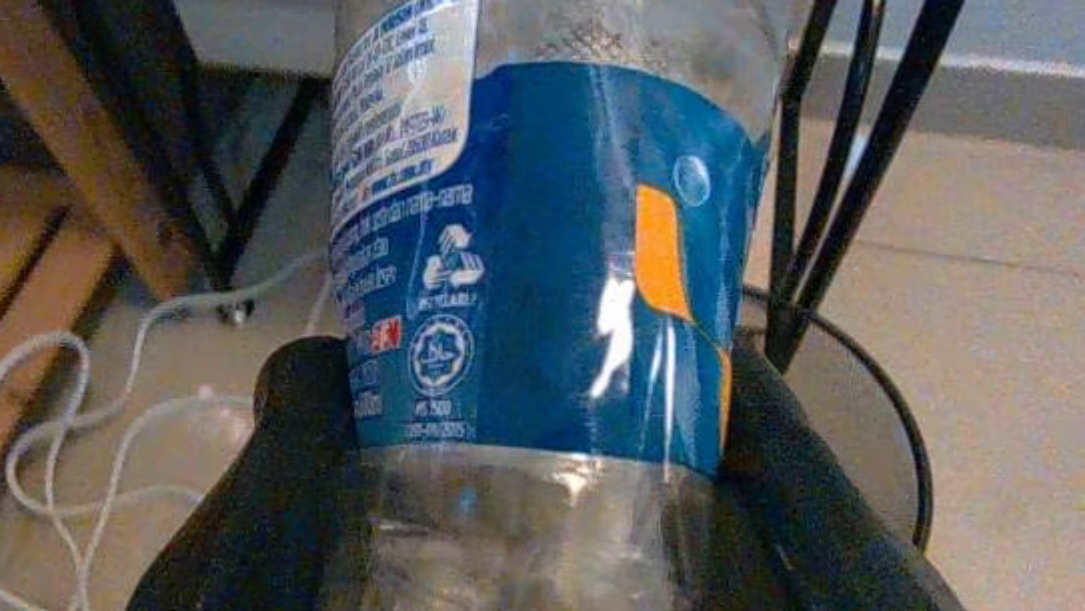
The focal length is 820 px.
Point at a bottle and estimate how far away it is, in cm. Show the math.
Location: (561, 17)
Edges: (344, 315), (734, 321)
Size in pixels = √((734 − 344)² + (321 − 315)²) = 390 px
True size ≈ 3.6 cm
Depth = focal length × true size ÷ size in pixels = 820 × 3.6 ÷ 390 = 7.6 cm
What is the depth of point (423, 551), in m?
0.072
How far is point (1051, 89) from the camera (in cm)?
83.5
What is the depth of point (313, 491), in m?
0.068
